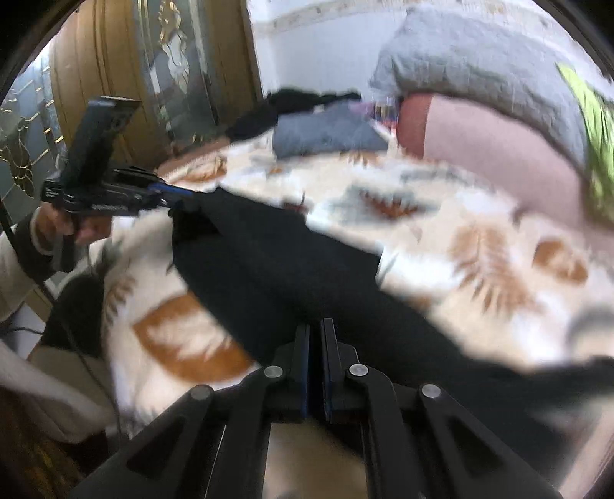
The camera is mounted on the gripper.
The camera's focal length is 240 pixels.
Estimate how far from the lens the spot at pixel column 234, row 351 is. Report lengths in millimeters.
~194 mm.
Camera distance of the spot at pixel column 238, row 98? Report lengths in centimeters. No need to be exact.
~96 cm.
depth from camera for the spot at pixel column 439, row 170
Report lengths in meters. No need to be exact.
~0.42 m.
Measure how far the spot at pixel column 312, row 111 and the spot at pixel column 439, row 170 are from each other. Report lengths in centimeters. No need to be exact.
~48 cm.
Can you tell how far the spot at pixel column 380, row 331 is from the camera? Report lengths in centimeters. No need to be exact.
~18 cm.
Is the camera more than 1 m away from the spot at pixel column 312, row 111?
Nope.
